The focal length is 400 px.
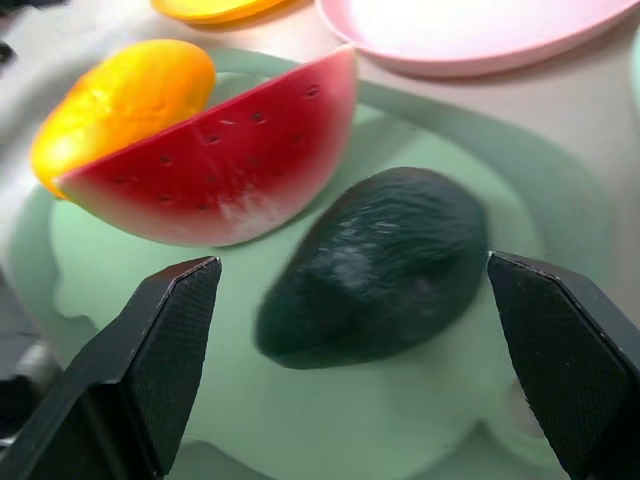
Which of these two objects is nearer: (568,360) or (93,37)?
(568,360)

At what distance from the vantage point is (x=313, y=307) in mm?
117

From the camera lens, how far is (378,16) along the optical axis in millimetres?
236

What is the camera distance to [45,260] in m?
0.229

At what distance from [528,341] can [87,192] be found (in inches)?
6.15

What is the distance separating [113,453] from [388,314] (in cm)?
7.5

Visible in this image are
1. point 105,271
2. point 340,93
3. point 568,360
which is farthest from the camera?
point 105,271

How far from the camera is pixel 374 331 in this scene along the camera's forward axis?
0.115 metres

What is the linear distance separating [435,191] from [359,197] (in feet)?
0.077

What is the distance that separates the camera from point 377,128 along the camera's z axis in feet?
0.642

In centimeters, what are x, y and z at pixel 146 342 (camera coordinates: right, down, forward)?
(-2.7, 1.6, 6.2)

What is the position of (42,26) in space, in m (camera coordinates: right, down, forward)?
(-0.298, -0.234, 0.428)

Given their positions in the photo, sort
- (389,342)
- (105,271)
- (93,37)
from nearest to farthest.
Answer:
(389,342) → (105,271) → (93,37)

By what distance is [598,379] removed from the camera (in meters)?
0.063

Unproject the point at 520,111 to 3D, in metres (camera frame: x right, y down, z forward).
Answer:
(0.092, -0.057, 0.175)

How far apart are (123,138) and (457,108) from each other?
0.535 feet

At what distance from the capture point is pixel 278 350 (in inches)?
5.01

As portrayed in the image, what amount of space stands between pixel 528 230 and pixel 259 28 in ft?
0.758

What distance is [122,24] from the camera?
365 millimetres

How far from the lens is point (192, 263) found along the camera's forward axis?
91 millimetres

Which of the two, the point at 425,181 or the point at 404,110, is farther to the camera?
the point at 404,110

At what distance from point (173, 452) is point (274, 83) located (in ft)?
0.405
